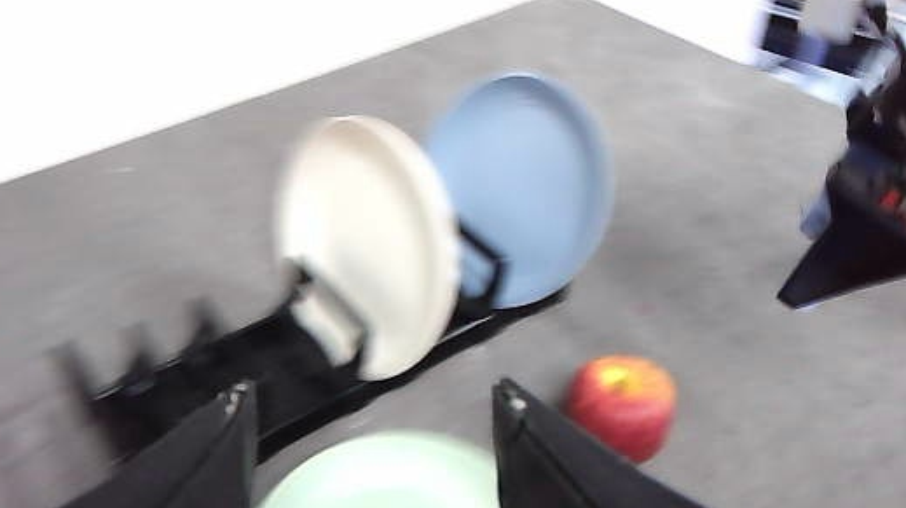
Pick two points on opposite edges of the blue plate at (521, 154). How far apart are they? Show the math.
Real span ~ 18.3 cm
Edges: (488, 82), (573, 276)
Apparent span = sqrt((573 - 488)**2 + (276 - 82)**2) = 212 px
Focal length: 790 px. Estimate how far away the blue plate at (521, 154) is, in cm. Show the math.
Depth = focal length * real span / apparent span = 790 * 18.3 / 212 = 68.2 cm
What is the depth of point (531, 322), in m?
0.681
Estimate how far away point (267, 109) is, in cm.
93.8
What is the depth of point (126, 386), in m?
0.583
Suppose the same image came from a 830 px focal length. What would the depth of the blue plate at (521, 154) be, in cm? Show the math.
Depth = focal length * real span / apparent span = 830 * 18.3 / 212 = 71.6 cm
